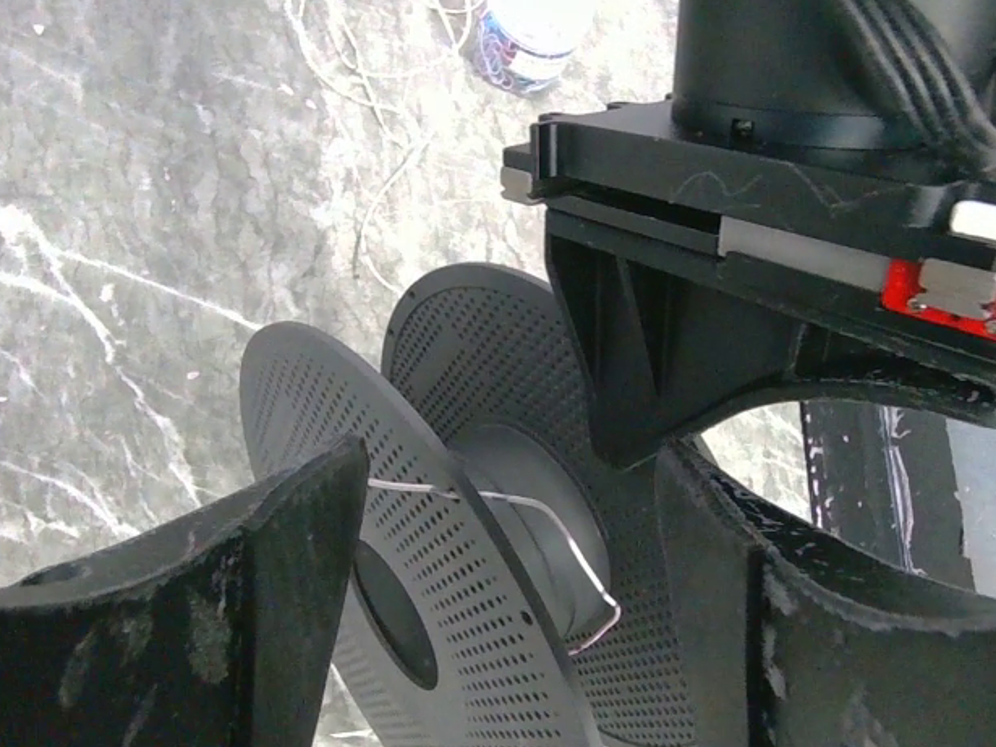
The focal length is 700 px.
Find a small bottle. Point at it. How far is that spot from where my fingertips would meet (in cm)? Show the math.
Where the fingertips would meet: at (508, 446), depth ≈ 14.9 cm
Small bottle: at (532, 20), depth ≈ 38.7 cm
Ahead = object depth − fingertip depth = 38.7 − 14.9 = 23.8 cm
Right of the fingertips ≈ 0.3 cm
Down from the fingertips ≈ -20.9 cm
Straight-line distance = √(ahead² + right² + down²) = √(23.8² + 0.3² + (-20.9)²) = 31.7 cm
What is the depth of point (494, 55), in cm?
40.6
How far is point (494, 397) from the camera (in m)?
0.237
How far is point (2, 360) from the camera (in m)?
0.303
